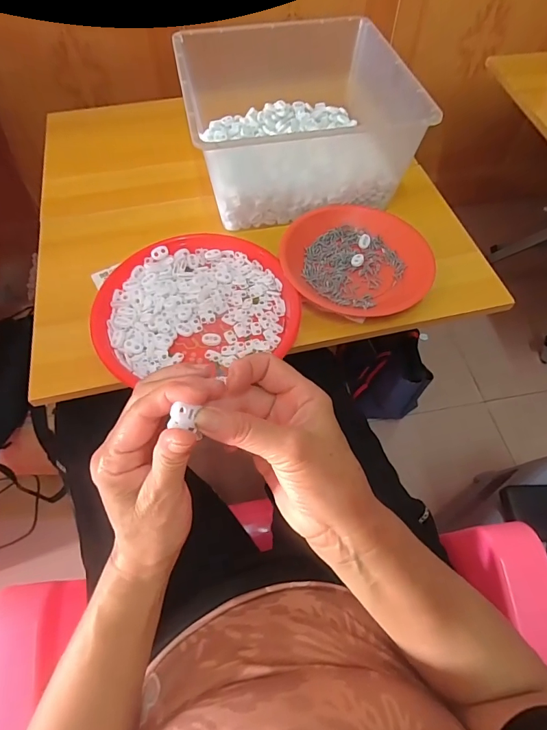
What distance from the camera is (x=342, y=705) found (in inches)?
10.48

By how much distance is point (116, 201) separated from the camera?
2.159 feet

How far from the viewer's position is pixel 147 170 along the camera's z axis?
27.25 inches

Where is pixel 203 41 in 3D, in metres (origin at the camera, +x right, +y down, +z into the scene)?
(-0.101, -0.467, 0.593)

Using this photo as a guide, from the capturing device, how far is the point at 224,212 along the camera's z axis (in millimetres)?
548

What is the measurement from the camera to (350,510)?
239mm

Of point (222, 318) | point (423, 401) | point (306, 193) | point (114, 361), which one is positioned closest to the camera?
point (114, 361)

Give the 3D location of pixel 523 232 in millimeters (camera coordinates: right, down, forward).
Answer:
(801, -423, 1315)

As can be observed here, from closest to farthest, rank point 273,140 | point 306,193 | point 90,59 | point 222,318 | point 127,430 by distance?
point 127,430, point 222,318, point 306,193, point 273,140, point 90,59

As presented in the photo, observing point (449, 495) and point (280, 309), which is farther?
point (449, 495)

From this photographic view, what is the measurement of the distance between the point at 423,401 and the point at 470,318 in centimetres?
25.4

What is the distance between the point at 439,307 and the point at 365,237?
0.136 m

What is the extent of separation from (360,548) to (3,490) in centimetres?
90.5

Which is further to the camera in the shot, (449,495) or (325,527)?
(449,495)

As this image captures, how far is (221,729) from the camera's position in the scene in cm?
26.1

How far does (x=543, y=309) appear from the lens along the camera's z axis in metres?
1.002

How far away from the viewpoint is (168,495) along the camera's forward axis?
24.5 centimetres

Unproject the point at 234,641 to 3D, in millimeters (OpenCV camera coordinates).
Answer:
(-31, 219, 325)

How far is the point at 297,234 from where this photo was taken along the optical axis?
0.540 metres

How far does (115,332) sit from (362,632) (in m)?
0.387

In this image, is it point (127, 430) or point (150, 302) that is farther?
point (150, 302)

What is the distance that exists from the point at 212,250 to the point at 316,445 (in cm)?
37.7

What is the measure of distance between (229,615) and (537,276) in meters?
1.028
